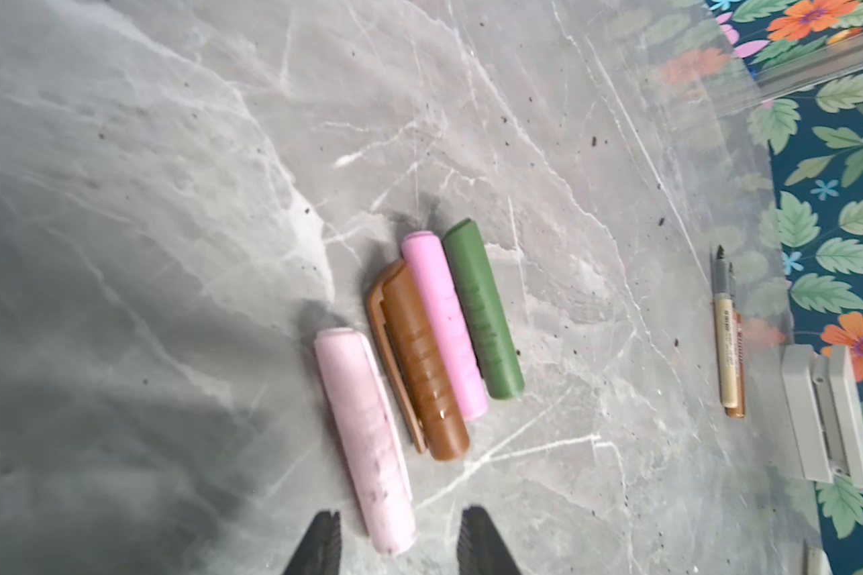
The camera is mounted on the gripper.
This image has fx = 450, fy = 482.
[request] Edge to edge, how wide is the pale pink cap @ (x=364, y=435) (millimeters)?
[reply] 16
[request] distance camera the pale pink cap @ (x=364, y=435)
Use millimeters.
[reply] 117
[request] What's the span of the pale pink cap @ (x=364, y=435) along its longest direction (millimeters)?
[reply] 59
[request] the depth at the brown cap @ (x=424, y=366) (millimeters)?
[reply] 134
